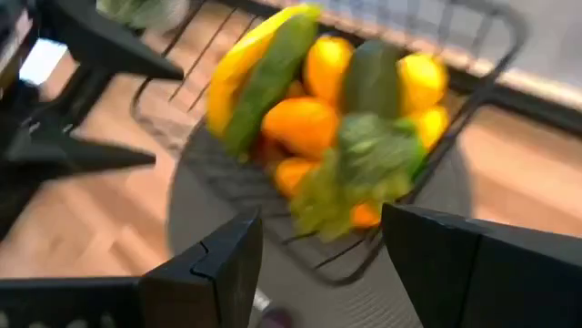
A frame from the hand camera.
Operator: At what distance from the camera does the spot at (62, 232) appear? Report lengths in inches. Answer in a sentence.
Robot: Measured from the camera, the spot at (62, 232) is 18.6 in away.
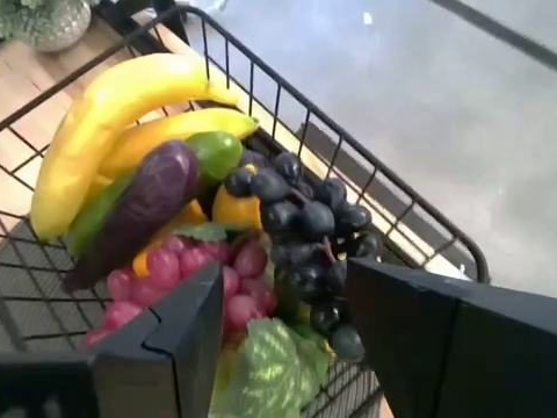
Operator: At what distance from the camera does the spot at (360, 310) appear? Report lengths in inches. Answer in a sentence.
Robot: Measured from the camera, the spot at (360, 310) is 3.8 in away.
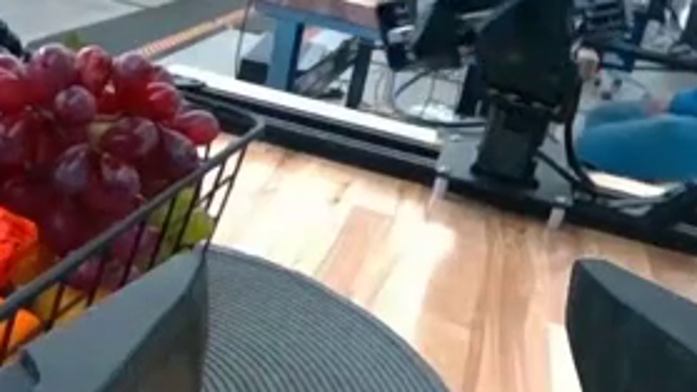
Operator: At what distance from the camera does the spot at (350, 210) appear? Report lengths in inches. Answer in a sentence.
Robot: Measured from the camera, the spot at (350, 210) is 26.0 in away.
